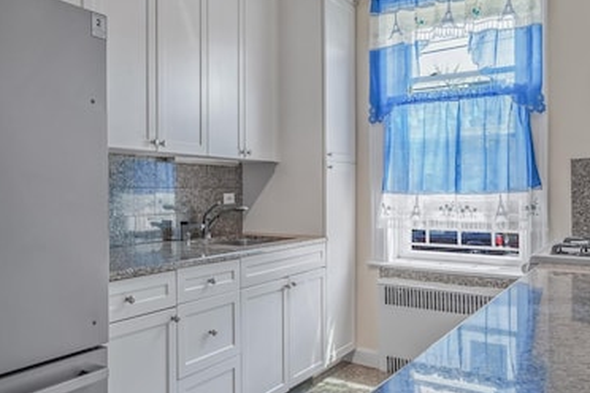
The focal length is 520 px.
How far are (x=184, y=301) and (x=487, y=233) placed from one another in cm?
206

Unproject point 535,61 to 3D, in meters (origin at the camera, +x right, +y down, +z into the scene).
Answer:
(1.32, -0.75, 3.09)

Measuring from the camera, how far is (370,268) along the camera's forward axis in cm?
359

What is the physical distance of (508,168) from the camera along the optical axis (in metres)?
3.14

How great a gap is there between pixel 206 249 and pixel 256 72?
47.5 inches

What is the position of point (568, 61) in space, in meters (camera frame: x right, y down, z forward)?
(1.49, -0.74, 3.08)

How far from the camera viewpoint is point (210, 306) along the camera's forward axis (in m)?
2.29

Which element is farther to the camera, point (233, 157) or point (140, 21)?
point (233, 157)

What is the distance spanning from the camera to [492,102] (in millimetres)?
3191

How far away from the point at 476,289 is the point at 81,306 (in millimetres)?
2359

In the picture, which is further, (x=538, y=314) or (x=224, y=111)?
(x=224, y=111)

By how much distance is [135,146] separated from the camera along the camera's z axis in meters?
2.28

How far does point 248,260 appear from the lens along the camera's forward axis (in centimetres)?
256

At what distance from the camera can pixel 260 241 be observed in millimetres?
3128

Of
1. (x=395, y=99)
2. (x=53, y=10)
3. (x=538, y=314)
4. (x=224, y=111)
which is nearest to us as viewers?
(x=538, y=314)

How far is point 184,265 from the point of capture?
211cm

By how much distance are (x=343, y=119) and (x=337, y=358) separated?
157 cm

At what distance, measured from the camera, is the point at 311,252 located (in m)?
3.13

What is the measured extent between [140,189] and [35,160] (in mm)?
1359

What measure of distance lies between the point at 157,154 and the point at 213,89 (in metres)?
0.49

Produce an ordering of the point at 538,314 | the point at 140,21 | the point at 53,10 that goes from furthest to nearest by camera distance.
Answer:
the point at 140,21 → the point at 53,10 → the point at 538,314

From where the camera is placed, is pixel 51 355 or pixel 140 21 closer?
pixel 51 355

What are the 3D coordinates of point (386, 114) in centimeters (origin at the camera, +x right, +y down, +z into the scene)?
(58, -53, 350)
